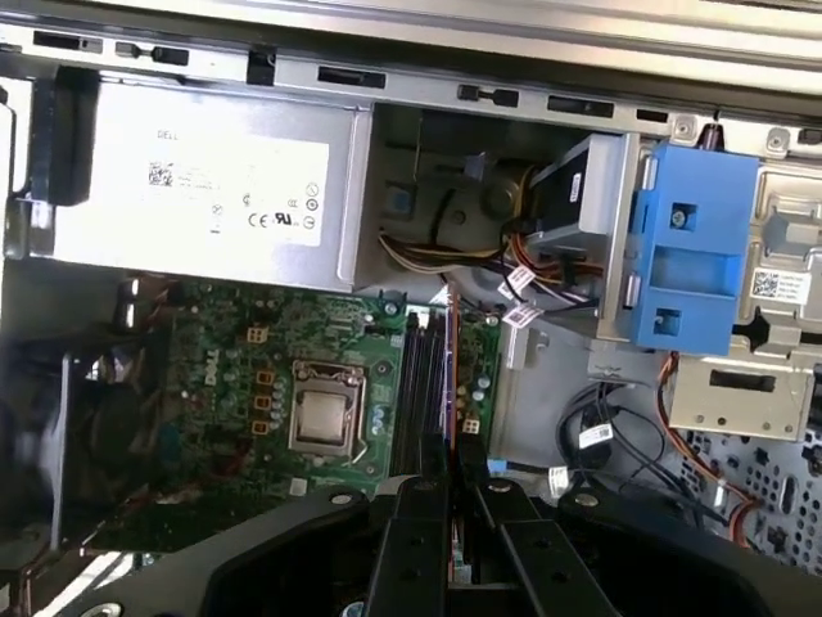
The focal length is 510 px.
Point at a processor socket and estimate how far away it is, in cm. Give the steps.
Pixel: (326, 399)
Edge pixels: (322, 454), (330, 365)
Size in the image = √((330 - 322)² + (454 - 365)²) = 89 px
Physical size ≈ 6.5 cm
Distance = focal length · physical size / size in the image = 510 · 6.5 / 89 = 37.2 cm
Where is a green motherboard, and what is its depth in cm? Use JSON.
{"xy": [287, 382], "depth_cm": 36.3}
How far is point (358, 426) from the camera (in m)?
0.363
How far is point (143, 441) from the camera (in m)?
0.297
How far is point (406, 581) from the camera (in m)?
0.078
